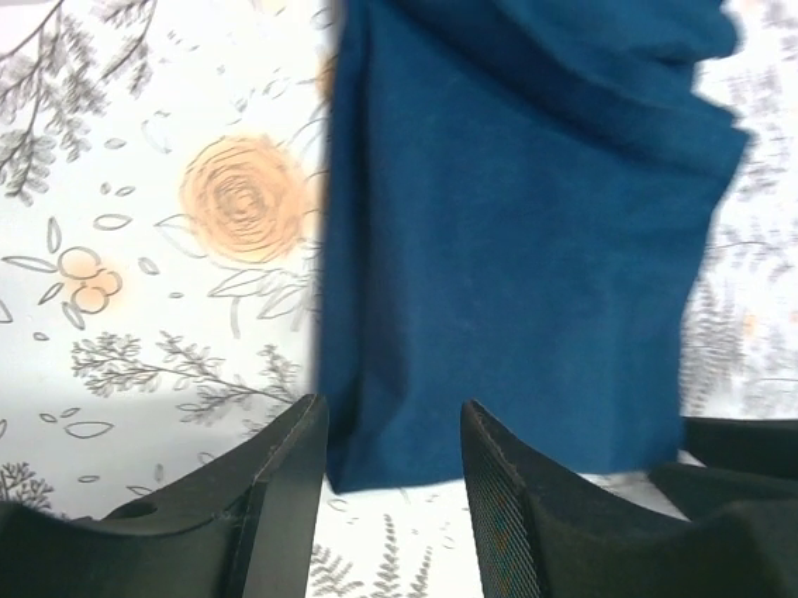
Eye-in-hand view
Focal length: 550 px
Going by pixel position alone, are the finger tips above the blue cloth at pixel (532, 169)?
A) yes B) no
B

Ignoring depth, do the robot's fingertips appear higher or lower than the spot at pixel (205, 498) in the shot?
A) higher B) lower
A

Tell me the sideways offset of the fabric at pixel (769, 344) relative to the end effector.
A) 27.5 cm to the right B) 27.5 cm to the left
A

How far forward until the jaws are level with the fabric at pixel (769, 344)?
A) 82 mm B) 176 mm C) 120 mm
B

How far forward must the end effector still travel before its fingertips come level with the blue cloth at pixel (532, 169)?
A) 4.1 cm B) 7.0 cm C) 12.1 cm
C

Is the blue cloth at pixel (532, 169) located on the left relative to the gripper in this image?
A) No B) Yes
A

